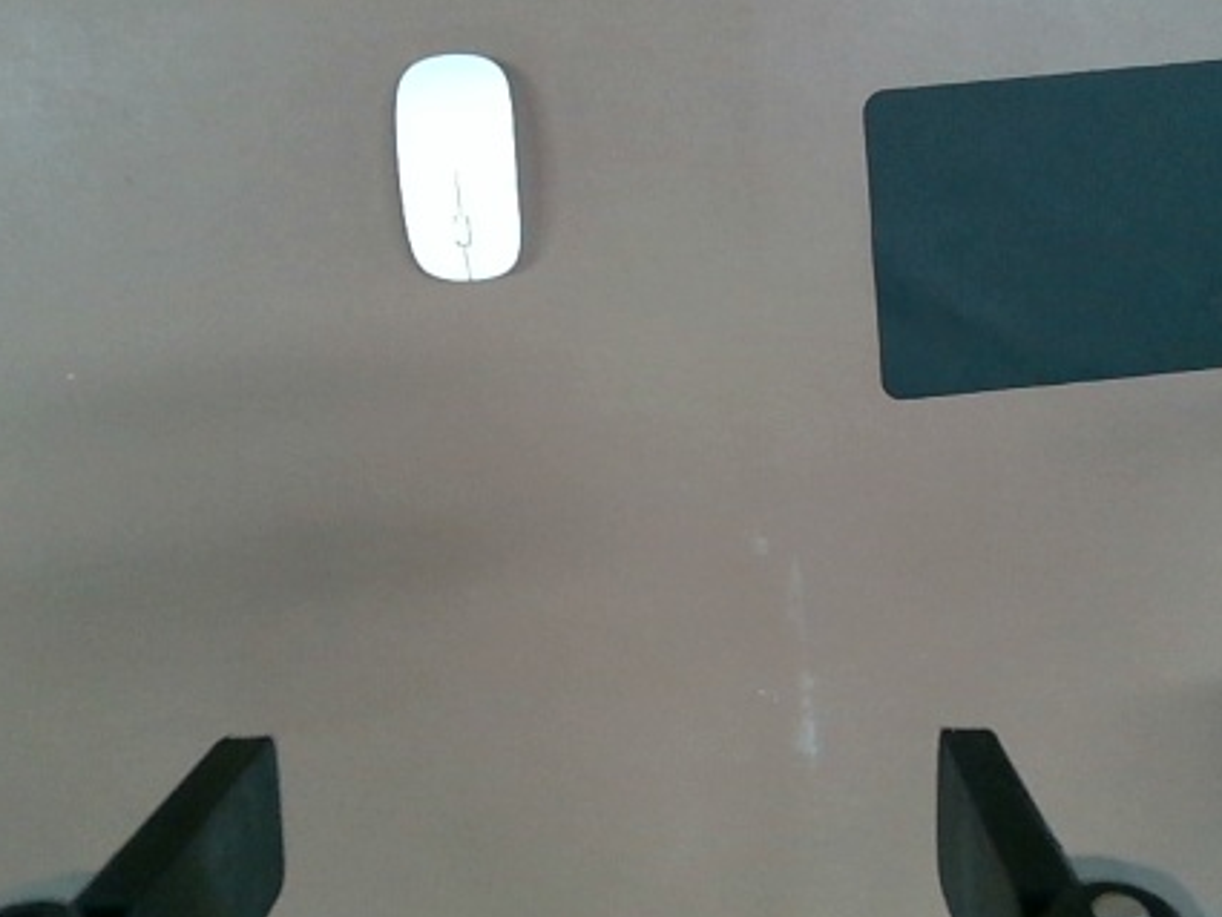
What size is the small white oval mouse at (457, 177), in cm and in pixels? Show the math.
Actual size ≈ 11.4 cm
Opposite edges: (449, 55), (465, 281)
Size in the image = √((465 - 449)² + (281 - 55)²) = 227 px
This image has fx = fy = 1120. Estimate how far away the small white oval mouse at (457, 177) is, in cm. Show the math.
Distance = focal length · actual size / size in the image = 1120 · 11.4 / 227 = 56.2 cm
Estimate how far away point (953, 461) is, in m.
0.605
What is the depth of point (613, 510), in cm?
60.5
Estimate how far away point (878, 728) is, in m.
0.634
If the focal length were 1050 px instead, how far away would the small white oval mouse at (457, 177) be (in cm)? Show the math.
Distance = focal length · actual size / size in the image = 1050 · 11.4 / 227 = 52.7 cm
